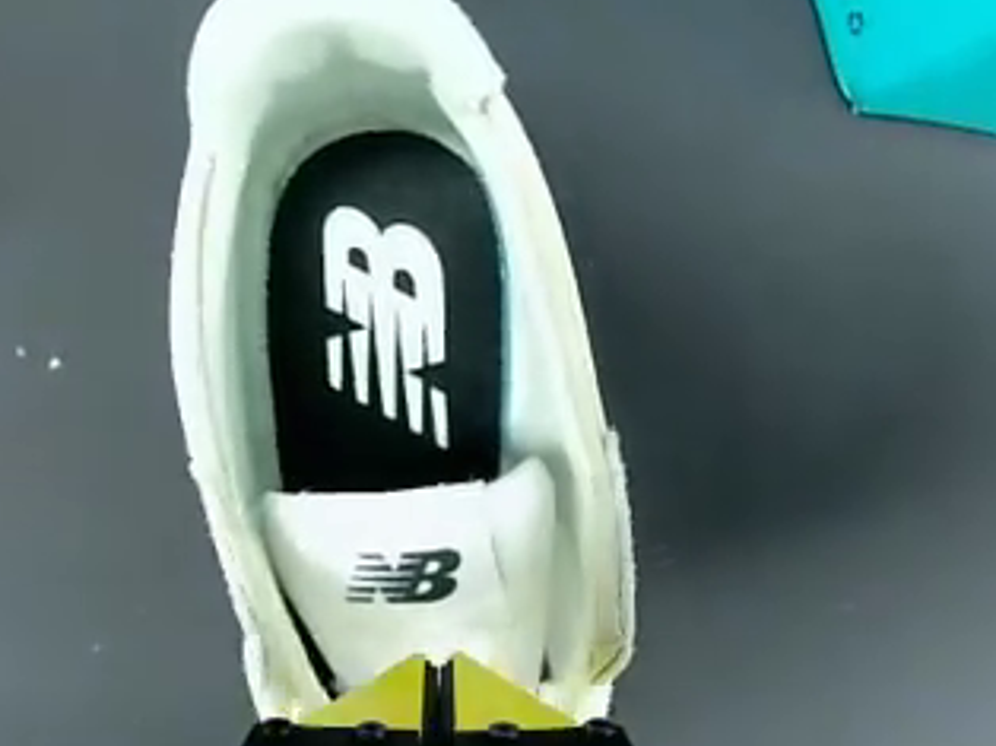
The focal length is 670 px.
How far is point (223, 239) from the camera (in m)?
0.122
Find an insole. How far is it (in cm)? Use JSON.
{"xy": [385, 242], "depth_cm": 15.8}
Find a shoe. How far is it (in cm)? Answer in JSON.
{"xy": [398, 439], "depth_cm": 16.7}
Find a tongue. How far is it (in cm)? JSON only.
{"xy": [432, 572], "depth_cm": 12.3}
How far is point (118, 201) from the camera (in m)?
0.194
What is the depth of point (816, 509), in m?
0.219
